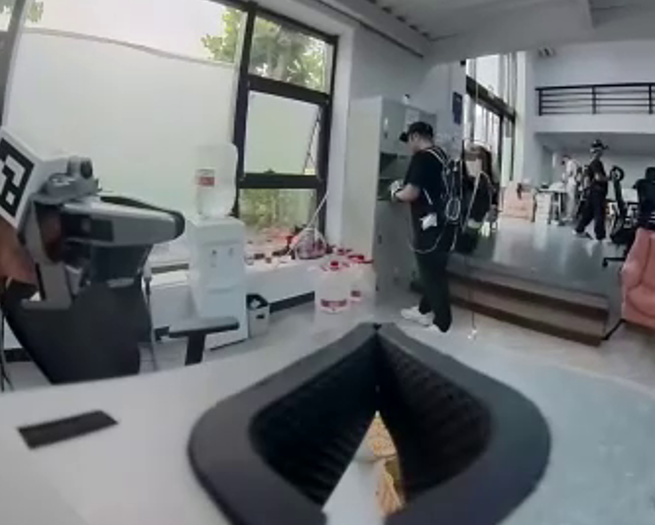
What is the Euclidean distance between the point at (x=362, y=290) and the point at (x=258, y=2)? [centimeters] roughly 260.1 centimeters
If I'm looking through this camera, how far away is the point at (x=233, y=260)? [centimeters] roughly 194.1 centimeters
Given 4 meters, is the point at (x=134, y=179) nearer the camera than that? yes
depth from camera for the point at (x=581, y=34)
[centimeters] roughly 148.6 centimeters
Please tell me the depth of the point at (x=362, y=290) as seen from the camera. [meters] roughly 2.444 meters
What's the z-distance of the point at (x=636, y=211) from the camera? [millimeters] roughly 2305 millimeters
